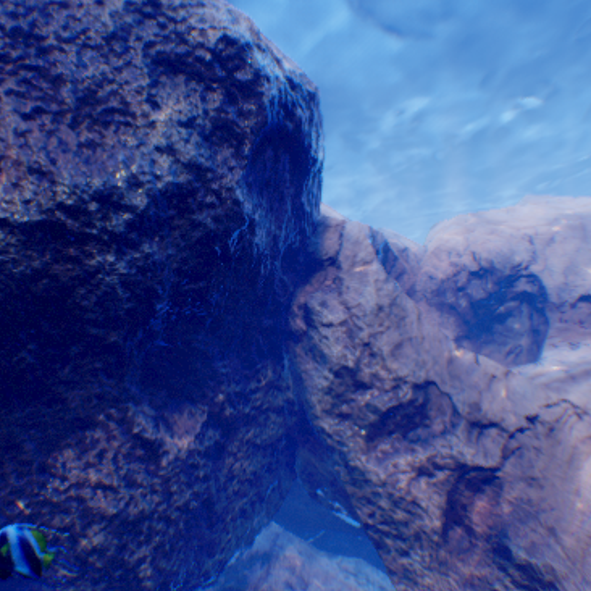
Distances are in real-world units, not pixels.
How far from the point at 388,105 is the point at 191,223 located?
14725 mm

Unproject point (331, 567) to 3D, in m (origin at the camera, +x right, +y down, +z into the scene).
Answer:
(0.44, 3.55, 6.98)

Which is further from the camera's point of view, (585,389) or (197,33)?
(585,389)

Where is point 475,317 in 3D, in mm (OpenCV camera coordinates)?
(2438, 287, 7437)

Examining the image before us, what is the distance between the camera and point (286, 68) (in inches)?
169

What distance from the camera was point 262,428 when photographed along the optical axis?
5473mm

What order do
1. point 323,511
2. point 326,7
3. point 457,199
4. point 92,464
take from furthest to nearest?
point 457,199 > point 326,7 > point 323,511 > point 92,464

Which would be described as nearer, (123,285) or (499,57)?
(123,285)

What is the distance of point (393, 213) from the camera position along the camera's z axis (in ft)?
90.6

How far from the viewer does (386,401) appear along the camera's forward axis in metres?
5.07

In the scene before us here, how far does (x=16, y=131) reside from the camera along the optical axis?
3125 millimetres

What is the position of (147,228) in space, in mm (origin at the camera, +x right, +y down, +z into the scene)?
(-1062, -480, 3574)

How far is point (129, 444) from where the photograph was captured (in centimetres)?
423

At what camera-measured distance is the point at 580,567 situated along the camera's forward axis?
4155mm

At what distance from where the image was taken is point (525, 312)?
7001 millimetres

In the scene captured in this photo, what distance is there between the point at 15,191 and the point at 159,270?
1.11 meters

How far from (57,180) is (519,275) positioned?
5955 millimetres

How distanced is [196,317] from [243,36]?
2.32 meters

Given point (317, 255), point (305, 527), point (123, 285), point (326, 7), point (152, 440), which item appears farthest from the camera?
point (326, 7)

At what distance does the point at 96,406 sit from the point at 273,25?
11574 mm

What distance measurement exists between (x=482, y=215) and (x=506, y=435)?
4.19 meters

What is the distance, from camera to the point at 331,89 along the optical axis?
619 inches

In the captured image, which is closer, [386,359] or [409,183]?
[386,359]
